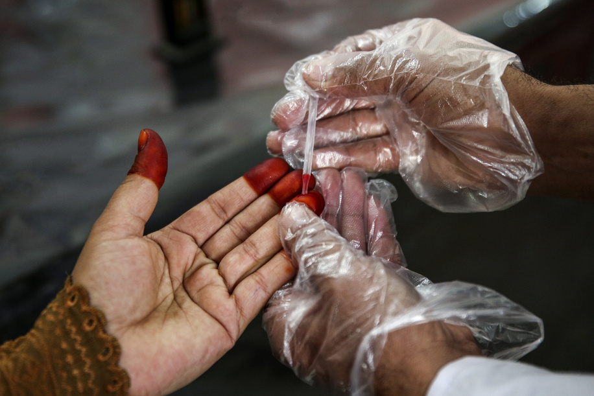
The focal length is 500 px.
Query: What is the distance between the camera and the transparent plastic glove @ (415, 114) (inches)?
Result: 11
